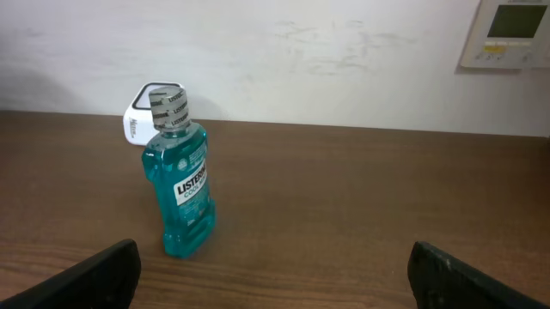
Q1. How far is the point at (522, 84) to the point at (519, 101)? Report lengths in centimetres. Roughly is fine. Leave out the unit.
A1. 4

Q2. How far is the point at (519, 101) from me, looking through this camera? Report lengths in centimetres. Roughly is fine. Leave out the unit.
A2. 58

Q3. Please report the distance between the lens and the point at (437, 266). Report lengths in centimetres. Roughly is fine. Leave out the unit.
A3. 8

Q4. Straight-line distance, the point at (437, 266) to the point at (146, 16)? Report lengths in centimetres. Roughly is fine. Leave out the unit.
A4. 64

